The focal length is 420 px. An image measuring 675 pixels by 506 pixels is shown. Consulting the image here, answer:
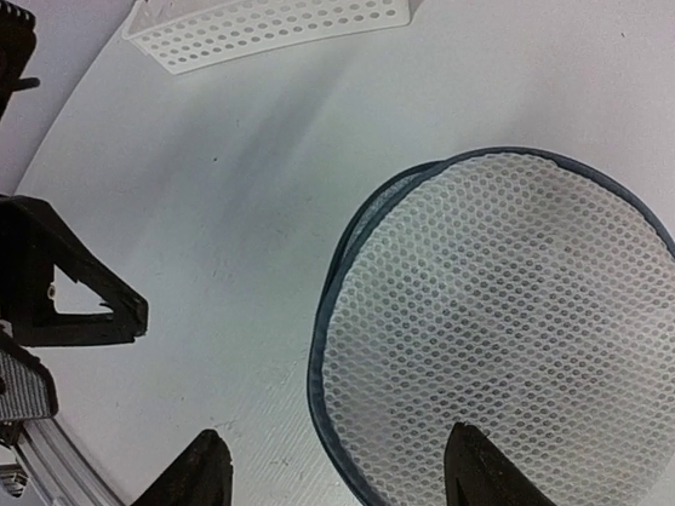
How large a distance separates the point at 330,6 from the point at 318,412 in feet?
1.068

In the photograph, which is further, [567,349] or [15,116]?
[15,116]

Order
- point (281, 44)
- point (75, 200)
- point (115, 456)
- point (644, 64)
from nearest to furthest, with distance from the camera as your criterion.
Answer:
point (644, 64) → point (115, 456) → point (281, 44) → point (75, 200)

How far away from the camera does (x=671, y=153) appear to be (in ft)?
0.807

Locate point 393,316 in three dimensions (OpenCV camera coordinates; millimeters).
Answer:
(20, 23, 151)

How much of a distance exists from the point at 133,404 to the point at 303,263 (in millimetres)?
206

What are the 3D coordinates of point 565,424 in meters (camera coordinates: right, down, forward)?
(0.084, 0.064, 0.129)

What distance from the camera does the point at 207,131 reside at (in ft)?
1.252

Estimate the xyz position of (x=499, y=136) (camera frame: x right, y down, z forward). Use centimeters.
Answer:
(12.4, -8.9, 29.3)

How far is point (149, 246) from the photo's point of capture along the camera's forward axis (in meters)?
0.367

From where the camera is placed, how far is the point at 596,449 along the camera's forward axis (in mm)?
122

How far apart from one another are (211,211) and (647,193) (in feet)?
1.172

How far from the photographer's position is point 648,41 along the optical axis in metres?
0.270

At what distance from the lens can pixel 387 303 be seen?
0.152 m

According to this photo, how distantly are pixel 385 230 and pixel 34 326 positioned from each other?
15.7cm

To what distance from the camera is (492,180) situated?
0.148 metres

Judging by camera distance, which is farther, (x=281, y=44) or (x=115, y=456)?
(x=281, y=44)

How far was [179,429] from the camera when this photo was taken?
0.310m

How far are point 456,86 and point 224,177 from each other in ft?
0.707

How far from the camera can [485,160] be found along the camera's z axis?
0.487 feet

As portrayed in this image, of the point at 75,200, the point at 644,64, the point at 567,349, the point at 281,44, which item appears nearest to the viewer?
the point at 567,349

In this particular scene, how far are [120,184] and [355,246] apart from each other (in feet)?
1.158

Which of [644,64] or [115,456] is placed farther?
[115,456]
